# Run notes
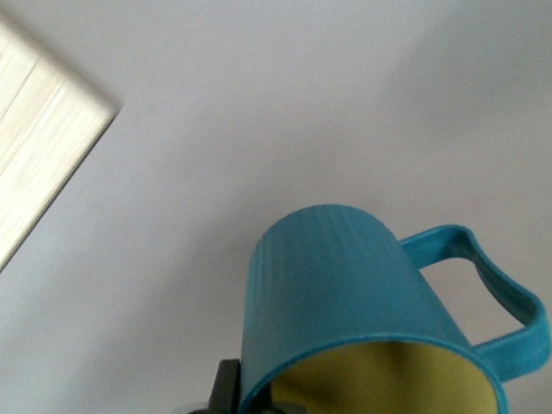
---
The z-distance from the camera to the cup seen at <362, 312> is 12.8 centimeters.
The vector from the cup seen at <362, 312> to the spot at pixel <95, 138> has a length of 29.6 centimeters.
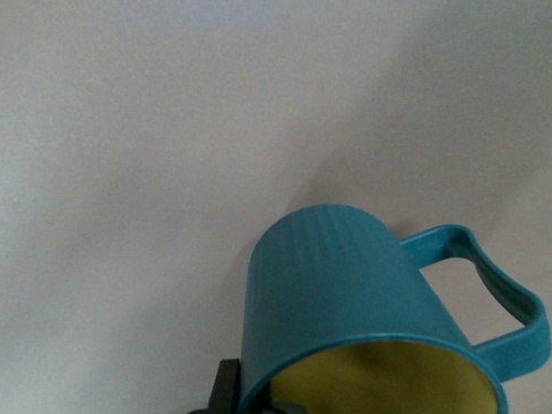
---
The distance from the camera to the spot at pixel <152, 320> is 27.3 centimeters.
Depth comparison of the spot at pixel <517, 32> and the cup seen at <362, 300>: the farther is the spot at pixel <517, 32>.
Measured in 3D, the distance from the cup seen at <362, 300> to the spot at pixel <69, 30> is 18.8 centimeters.
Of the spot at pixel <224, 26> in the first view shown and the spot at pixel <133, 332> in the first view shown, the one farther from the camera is the spot at pixel <133, 332> in the first view shown.
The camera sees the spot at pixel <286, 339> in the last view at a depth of 13.1 centimeters.
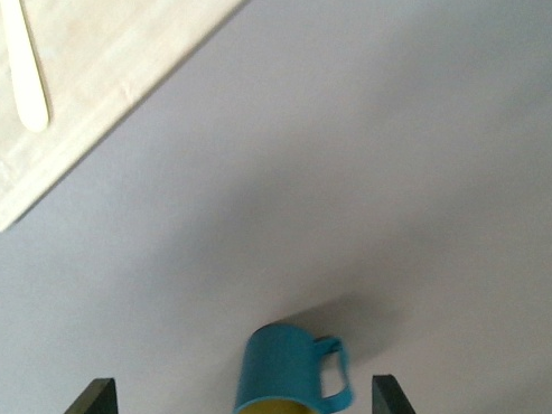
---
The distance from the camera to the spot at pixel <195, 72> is 33.9 centimeters.
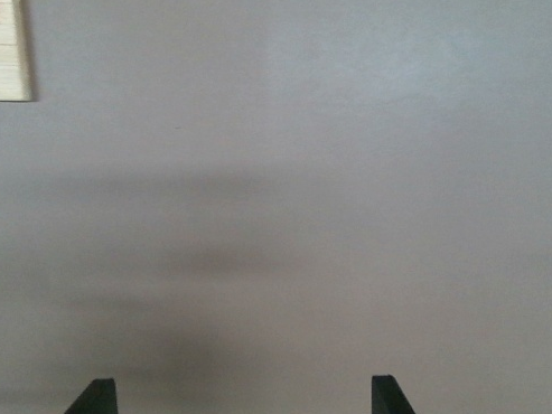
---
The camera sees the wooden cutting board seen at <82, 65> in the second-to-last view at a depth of 32.7 centimeters.
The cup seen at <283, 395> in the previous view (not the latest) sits 32.7 centimeters from the camera.
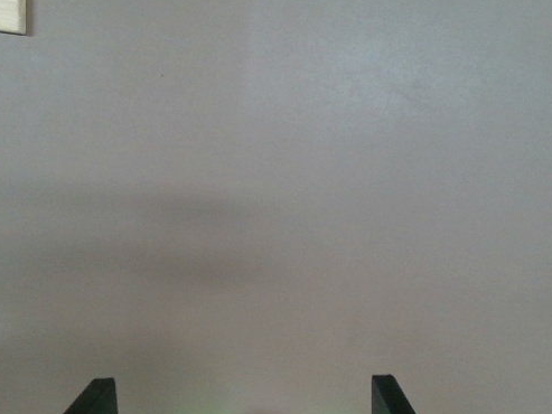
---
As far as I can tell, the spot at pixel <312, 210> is 62.3 centimeters from the camera.
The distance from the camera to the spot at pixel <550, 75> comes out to 58.2 centimeters.
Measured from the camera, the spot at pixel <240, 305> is 65.2 centimeters away.
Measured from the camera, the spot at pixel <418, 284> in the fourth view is 56.2 centimeters away.
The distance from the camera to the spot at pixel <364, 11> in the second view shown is 21.4 centimeters.
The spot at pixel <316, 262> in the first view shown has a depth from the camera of 16.3 centimeters.
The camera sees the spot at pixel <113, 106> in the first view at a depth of 35.3 centimeters.
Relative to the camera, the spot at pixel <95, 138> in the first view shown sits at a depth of 35.3 centimeters.
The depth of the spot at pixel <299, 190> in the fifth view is 61.8 centimeters.
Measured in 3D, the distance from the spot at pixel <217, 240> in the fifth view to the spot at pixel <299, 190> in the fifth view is 13.9 centimeters.
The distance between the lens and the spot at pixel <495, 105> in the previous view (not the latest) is 51.1 centimeters.
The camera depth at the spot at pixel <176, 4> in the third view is 30.9 centimeters.
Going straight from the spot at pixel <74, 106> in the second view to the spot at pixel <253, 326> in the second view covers 15.2 centimeters.
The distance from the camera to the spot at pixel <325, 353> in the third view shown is 41.3 centimeters.
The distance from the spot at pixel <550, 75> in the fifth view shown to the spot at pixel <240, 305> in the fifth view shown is 53.5 centimeters.
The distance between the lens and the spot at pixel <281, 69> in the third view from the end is 33.5 centimeters.
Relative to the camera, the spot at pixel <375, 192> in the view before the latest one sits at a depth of 54.1 centimeters.
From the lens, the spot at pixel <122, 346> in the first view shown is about 44.5 centimeters away.
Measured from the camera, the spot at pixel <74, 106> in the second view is 22.4 centimeters away.
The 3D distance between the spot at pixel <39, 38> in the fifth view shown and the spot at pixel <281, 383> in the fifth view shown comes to 61.0 centimeters.
